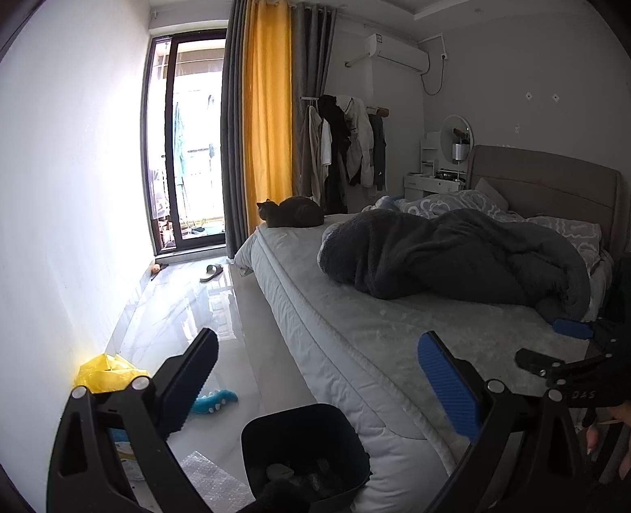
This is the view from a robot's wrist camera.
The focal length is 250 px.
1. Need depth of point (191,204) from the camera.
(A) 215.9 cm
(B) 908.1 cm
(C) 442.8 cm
(A) 215.9 cm
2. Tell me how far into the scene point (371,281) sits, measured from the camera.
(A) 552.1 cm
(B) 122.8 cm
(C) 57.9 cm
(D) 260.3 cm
(C) 57.9 cm
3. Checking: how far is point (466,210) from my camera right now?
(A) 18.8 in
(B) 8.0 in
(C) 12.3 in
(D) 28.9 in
(D) 28.9 in
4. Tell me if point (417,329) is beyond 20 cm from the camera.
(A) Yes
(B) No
(A) Yes
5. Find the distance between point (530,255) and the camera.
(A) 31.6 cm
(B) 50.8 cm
(B) 50.8 cm
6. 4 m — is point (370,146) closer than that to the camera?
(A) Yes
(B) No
(A) Yes
